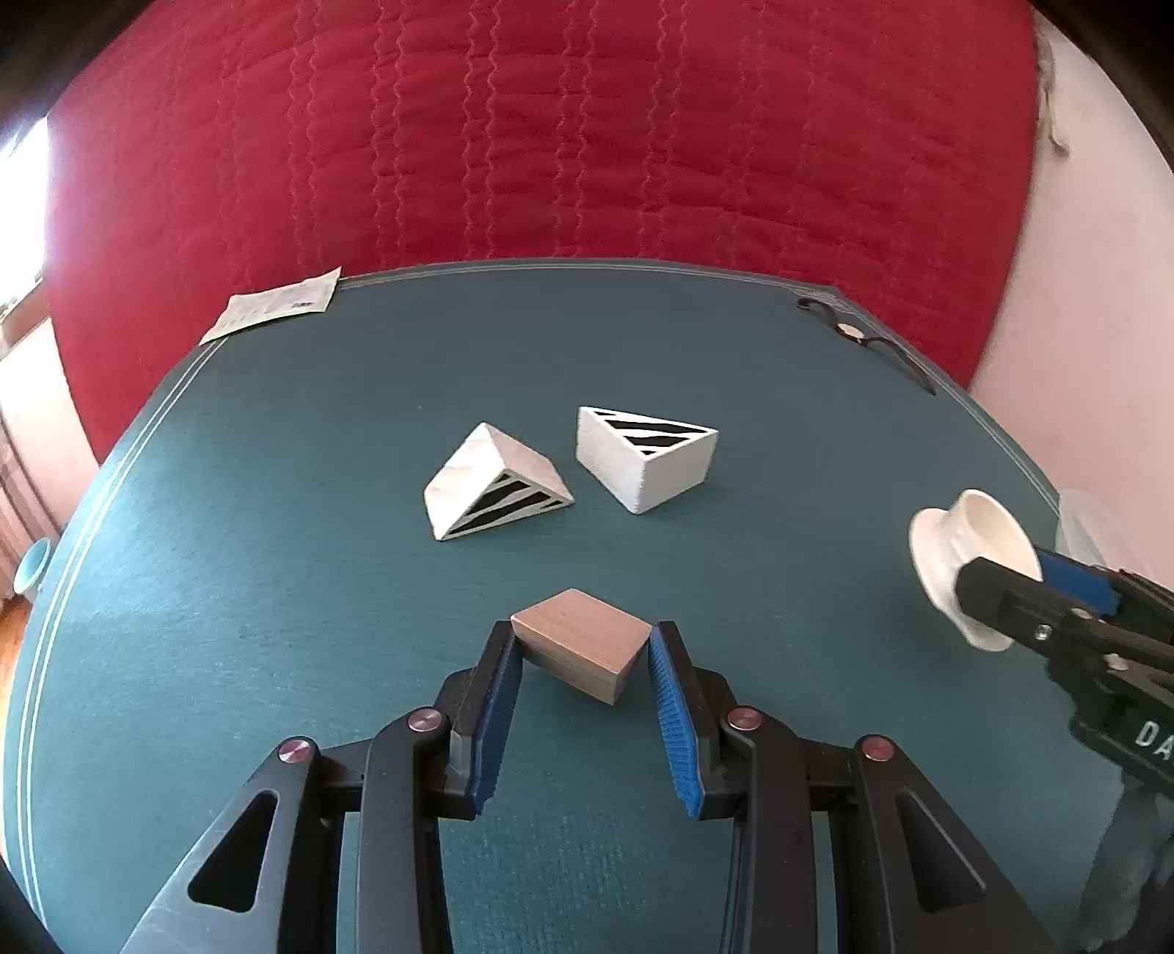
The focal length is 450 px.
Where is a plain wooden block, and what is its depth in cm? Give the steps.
Location: (585, 641)
Edges: (521, 610), (632, 666)
Apparent size = sqrt((632 - 521)^2 + (666 - 610)^2) = 124 px
Real size: about 3.2 cm
Depth = focal length * real size / apparent size = 450 * 3.2 / 124 = 11.6 cm
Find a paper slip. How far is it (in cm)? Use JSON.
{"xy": [307, 296], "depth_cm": 34.0}
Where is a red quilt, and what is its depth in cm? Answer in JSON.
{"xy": [776, 170], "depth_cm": 40.1}
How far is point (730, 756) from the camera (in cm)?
7.4
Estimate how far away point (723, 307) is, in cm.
37.7
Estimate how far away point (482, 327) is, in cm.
30.3
